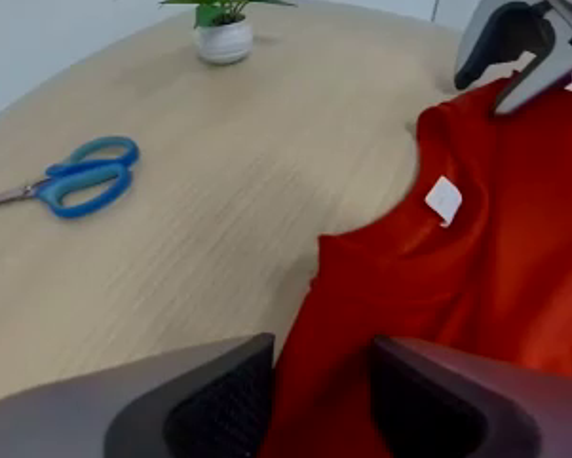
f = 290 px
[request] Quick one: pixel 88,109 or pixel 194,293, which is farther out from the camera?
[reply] pixel 88,109
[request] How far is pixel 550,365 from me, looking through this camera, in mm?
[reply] 102
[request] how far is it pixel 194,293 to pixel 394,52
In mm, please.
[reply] 338
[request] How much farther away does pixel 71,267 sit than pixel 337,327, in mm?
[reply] 39
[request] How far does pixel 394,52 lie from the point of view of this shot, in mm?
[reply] 293
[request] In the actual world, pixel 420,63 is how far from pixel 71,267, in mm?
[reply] 369
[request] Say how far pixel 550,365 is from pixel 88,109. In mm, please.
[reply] 398
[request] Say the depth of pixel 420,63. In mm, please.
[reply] 274
